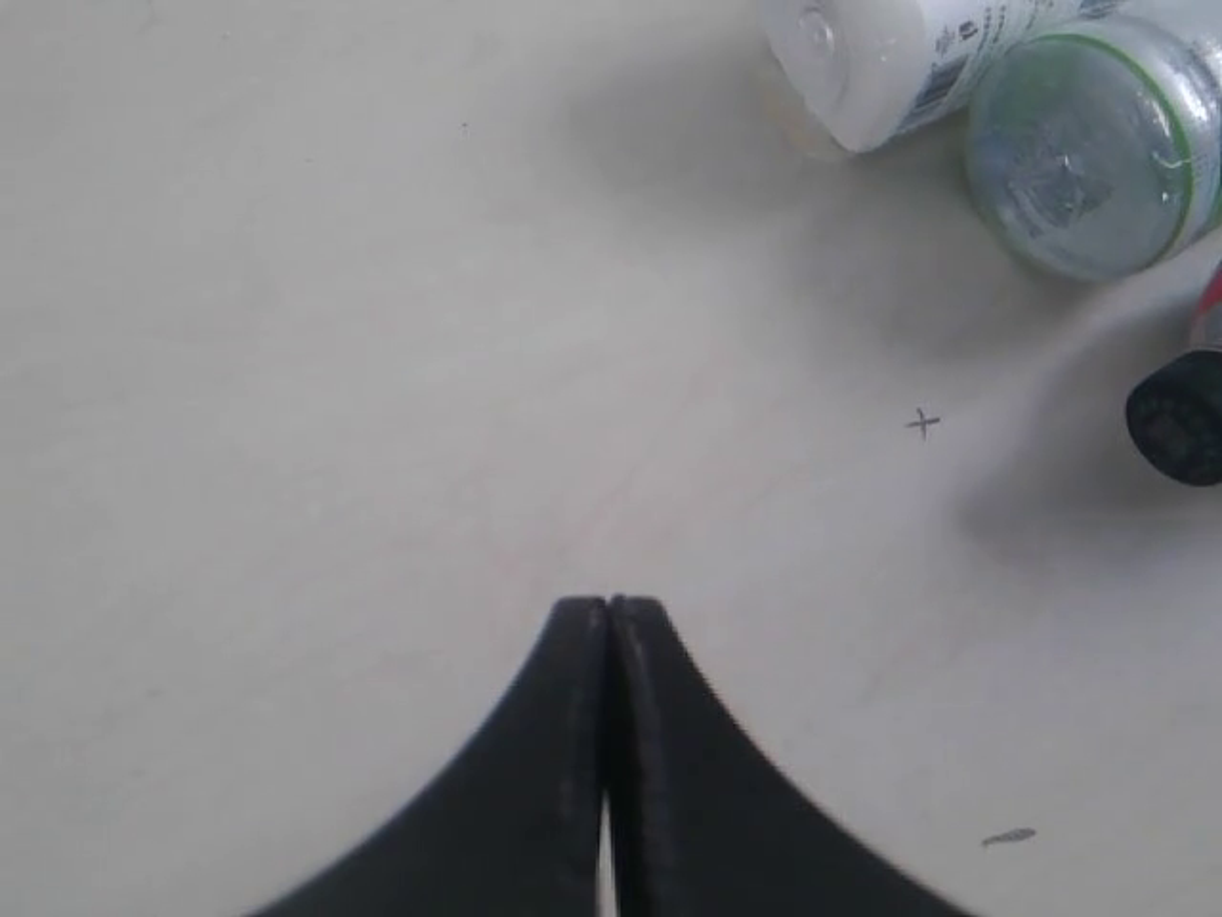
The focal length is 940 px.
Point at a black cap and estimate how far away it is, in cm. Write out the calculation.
Position in the image: (1173, 411)
Edge pixels: (1174, 362), (1174, 478)
Span in pixels = 478 - 362 = 116 px
Actual span ≈ 2.9 cm
Depth = focal length × actual span / span in pixels = 940 × 2.9 / 116 = 23.5 cm
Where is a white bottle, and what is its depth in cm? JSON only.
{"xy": [881, 67], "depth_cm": 25.1}
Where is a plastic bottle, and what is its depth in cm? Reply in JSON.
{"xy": [1096, 119], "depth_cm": 23.9}
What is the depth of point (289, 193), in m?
0.27
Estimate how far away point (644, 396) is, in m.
0.26
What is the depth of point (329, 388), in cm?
25.2
